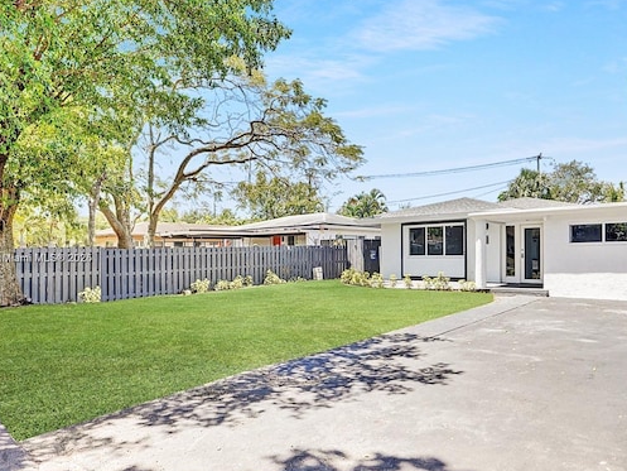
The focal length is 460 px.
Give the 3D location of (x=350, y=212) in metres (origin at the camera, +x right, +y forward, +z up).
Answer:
(3.59, 44.49, 2.15)

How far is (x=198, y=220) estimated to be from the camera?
5754 centimetres

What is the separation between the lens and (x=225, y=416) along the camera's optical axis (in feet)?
13.5

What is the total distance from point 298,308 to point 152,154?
1330 centimetres

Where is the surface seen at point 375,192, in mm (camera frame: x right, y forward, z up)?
(5819, 42915, 3964)

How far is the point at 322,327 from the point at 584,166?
3800 centimetres

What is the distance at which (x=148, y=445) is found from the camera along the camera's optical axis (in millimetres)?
3484

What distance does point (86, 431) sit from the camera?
377cm

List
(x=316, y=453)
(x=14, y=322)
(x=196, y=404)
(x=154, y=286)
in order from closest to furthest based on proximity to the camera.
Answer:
(x=316, y=453) < (x=196, y=404) < (x=14, y=322) < (x=154, y=286)

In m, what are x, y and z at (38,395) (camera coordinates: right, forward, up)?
(-2.76, 4.66, -1.62)

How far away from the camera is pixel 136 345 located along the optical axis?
7023mm

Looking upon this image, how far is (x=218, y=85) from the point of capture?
16574 millimetres

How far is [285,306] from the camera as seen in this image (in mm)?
11467

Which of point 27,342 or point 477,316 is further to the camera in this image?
point 477,316

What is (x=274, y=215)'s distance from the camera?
43.9 meters

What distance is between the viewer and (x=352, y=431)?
12.2ft

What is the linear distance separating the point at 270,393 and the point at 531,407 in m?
2.57

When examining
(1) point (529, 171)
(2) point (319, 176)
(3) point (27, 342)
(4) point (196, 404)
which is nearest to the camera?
(4) point (196, 404)

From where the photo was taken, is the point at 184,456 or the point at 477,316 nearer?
the point at 184,456

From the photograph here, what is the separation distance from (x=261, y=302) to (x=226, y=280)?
14.9 feet

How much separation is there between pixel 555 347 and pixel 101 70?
9.20m

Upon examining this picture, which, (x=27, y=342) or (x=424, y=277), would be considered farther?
(x=424, y=277)

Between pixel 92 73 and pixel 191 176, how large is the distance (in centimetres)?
1134
